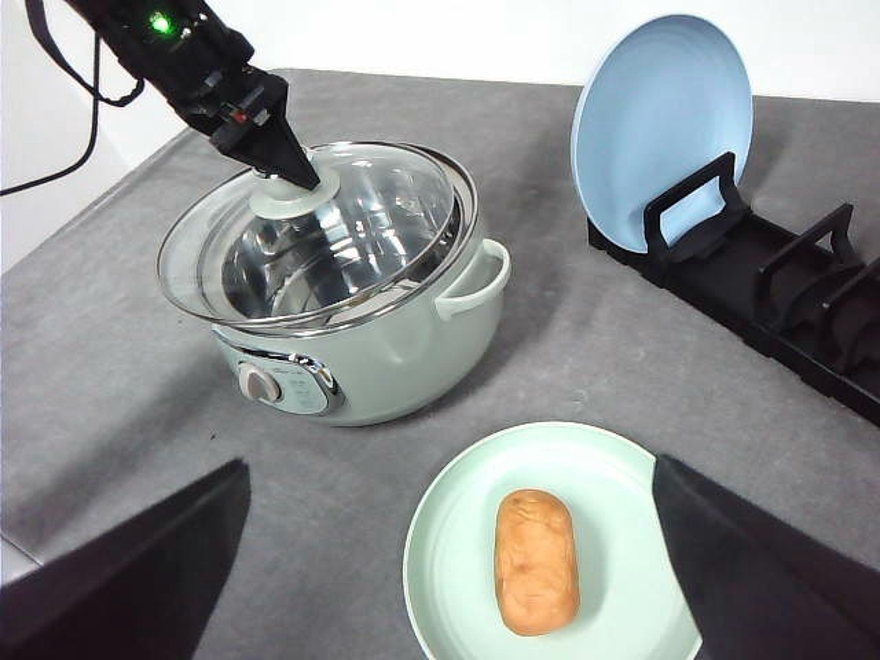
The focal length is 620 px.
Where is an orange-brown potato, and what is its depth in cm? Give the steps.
Pixel: (536, 560)
Endpoints: (495, 565), (576, 558)
Size in pixels = √((576 - 495)² + (565 - 558)²) = 81 px
Actual size ≈ 5.0 cm
Distance = focal length × actual size / size in pixels = 620 × 5.0 / 81 = 38.3 cm
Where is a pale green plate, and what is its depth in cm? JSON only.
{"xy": [634, 618], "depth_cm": 39.1}
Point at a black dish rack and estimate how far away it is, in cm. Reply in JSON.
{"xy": [802, 301], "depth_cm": 50.3}
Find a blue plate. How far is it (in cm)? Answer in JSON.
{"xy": [664, 106], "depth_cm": 55.9}
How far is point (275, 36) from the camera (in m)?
1.051
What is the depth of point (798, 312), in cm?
49.9
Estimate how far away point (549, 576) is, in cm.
37.3
